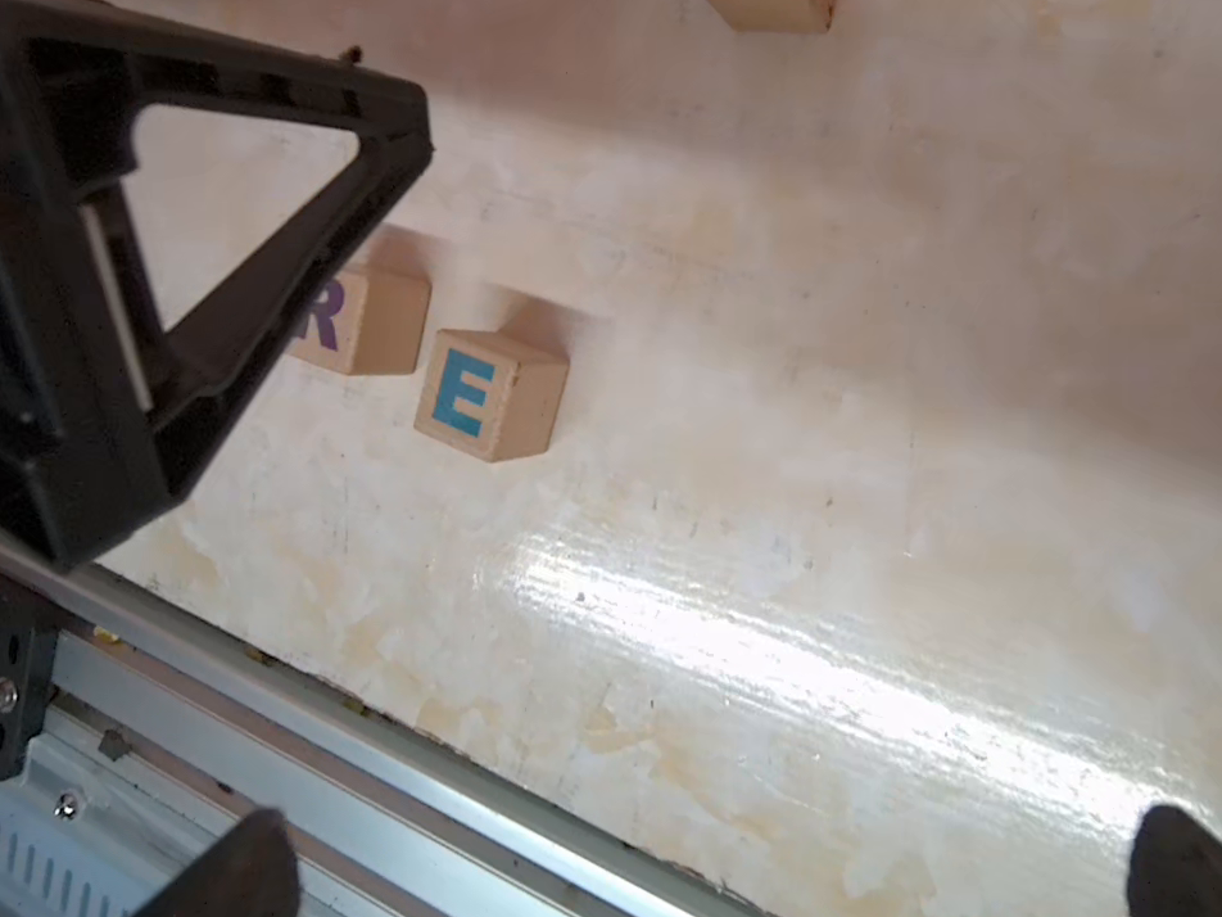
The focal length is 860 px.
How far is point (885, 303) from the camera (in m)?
0.233
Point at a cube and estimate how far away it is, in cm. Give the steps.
Location: (488, 405)
Opposite edges: (426, 379), (555, 414)
Apparent size = √((555 − 426)² + (414 − 379)²) = 134 px
Actual size ≈ 3.8 cm
Depth = focal length × actual size / apparent size = 860 × 3.8 / 134 = 24.4 cm
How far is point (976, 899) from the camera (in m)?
0.224
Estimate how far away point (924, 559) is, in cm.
22.9
